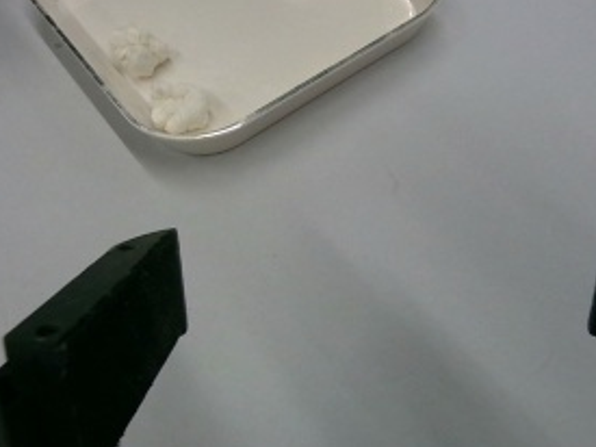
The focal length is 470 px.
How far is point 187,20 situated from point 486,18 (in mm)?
141

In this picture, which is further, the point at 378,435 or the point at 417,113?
the point at 417,113

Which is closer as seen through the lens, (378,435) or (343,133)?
(378,435)

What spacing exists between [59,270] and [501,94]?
0.182m

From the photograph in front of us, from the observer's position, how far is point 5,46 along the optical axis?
220 mm

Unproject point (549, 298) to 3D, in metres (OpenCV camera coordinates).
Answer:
(0.083, 0.025, 0.149)

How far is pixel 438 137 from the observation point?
18.3 cm

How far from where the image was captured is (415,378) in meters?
0.140

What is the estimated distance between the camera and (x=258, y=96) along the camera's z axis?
7.66 inches

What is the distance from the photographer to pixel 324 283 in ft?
0.514

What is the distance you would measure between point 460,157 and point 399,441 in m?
0.105

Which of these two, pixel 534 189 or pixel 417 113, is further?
pixel 417 113

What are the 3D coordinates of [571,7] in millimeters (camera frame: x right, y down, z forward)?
(134, -106, 217)

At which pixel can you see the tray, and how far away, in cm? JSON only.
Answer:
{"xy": [243, 22], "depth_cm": 21.8}

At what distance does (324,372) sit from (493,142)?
0.363 ft

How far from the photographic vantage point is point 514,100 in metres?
0.190

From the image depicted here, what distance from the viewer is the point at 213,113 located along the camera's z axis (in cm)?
19.1

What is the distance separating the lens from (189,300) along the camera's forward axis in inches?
6.17
